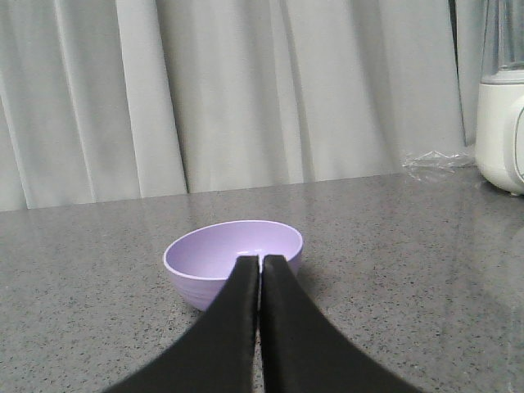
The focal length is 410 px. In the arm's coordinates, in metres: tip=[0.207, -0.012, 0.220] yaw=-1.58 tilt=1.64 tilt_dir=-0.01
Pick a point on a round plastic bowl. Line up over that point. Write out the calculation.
Round plastic bowl: pixel (199, 259)
Spot straight below the gripper: below the picture
Gap right in the picture ≈ -0.072 m
Gap up in the picture ≈ 0.281 m
Picture right, in the arm's axes = (cos(yaw), sin(yaw)) = (cos(-1.58), sin(-1.58)) = (-0.009, -1.000)
Picture up, in the arm's axes = (-sin(yaw), cos(yaw)) = (1.000, -0.009)
Move = gap right × picture right + gap up × picture up = -0.072 × (-0.009, -1.000) + 0.281 × (1.000, -0.009) = (0.282, 0.069) m
Goal = tip + move = (0.207, -0.012) + (0.282, 0.069) = (0.489, 0.057) m
Length of the move = √(0.282² + 0.069²) = 0.290 m
Lined up already (within 0.02 m)? 0.290 ≥ 0.02, so no
